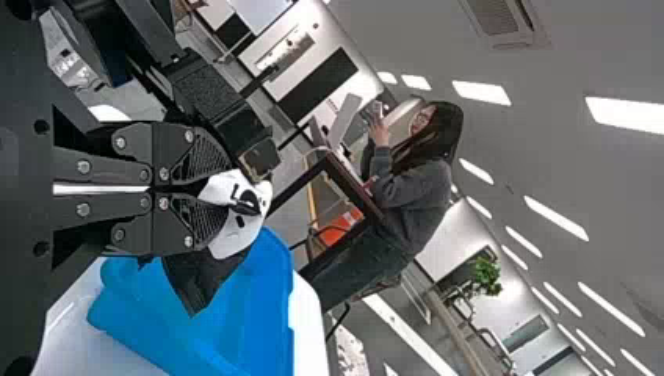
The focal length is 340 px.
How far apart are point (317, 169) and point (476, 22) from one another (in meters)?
2.657

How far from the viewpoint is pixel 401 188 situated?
1381 millimetres

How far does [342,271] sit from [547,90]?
267.8cm

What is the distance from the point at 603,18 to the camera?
2.063 m

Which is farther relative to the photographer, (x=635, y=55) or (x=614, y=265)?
(x=614, y=265)

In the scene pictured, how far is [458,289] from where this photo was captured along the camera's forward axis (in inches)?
262.48

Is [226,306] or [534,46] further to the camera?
[534,46]

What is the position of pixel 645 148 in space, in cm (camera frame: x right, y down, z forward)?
(233.4, -29.2, 254.6)

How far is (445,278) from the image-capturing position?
673.9cm

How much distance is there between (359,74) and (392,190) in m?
5.780

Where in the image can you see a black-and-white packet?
(238,224)

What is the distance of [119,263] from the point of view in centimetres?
30.5

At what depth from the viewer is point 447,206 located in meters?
1.459

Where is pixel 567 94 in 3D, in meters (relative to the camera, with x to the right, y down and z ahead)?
(1.923, -0.766, 2.806)

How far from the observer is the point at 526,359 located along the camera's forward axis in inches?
249.68

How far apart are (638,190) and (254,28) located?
546.8 centimetres

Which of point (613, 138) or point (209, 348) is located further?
point (613, 138)

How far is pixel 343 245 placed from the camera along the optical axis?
4.871ft
